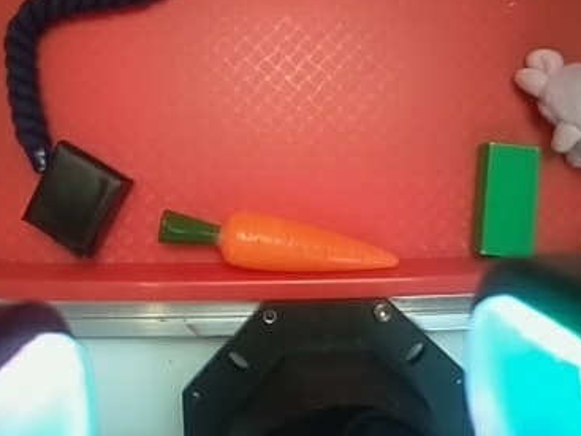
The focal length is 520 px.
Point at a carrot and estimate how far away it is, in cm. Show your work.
Location: (255, 240)
Edges: (160, 224), (392, 266)
Size in the image = sqrt((392 - 160)^2 + (266 - 224)^2) = 236 px
True size: about 11.9 cm
Depth = focal length * true size / size in the image = 520 * 11.9 / 236 = 26.2 cm
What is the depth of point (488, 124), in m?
0.28
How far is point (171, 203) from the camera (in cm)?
27.3
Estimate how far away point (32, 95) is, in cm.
26.6
